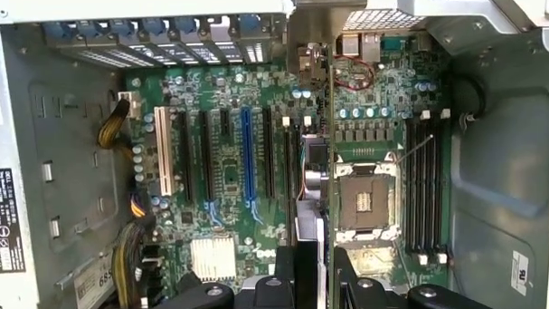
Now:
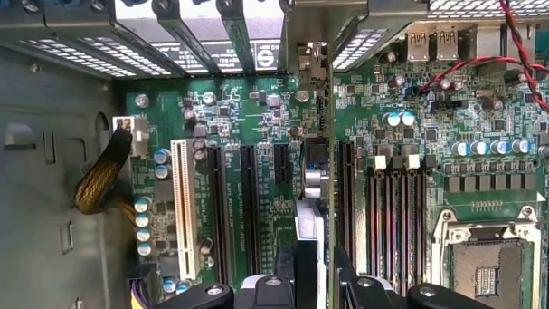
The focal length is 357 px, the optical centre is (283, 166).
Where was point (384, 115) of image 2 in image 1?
[293, 91]
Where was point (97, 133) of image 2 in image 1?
[108, 102]
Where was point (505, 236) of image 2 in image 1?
[375, 171]
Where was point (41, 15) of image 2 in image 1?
[84, 41]
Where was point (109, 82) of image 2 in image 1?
[115, 71]
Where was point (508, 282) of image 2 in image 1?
[378, 202]
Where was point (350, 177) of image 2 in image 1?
[269, 131]
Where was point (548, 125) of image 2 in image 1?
[404, 98]
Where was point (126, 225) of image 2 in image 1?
[127, 163]
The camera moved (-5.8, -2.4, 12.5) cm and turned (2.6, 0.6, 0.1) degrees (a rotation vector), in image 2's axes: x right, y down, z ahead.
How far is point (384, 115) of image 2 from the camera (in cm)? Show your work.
Match in image 1: (293, 91)
Lens distortion: small
Corrected for the turn = (293, 91) rotated by (-2.6, -0.6, -0.1) degrees = (289, 108)
Disparity in x = 289 − 384 = -95 px
Pixels from centre = 289 − 283 = 6 px
Depth = (focal length × move right − pixels from centre × move ahead) ÷ disparity = (357 × (-5.8) − 6 × 12.5) ÷ (-95) = (-2070.6 − 75) ÷ (-95) = -2145.6 ÷ (-95) = 22.6 cm
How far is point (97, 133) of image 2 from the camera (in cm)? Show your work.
Match in image 1: (108, 102)
Lens distortion: small
Corrected for the turn = (108, 102) rotated by (-2.6, -0.6, -0.1) degrees = (104, 119)
Disparity in y = 119 − 133 = -14 px
Pixels from centre = 119 − 166 = -47 px
Depth = (focal length × move down − pixels from centre × move ahead) ÷ disparity = (357 × (-2.4) − (-47) × 12.5) ÷ (-14) = (-856.8 − (-587.5)) ÷ (-14) = -269.3 ÷ (-14) = 19.2 cm
